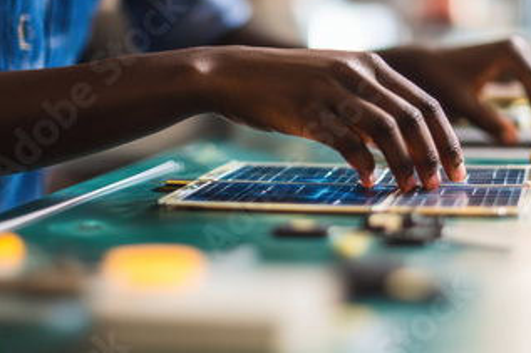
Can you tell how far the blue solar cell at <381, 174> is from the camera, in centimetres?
~82.5 cm

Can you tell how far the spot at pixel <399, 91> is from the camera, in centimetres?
~76.4 cm

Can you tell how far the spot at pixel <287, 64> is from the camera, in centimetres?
~74.3 cm

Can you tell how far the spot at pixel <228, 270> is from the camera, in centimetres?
~65.8 cm

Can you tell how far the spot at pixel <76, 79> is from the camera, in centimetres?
~73.8 cm

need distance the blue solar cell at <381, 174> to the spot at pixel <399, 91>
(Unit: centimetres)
~7.8 cm

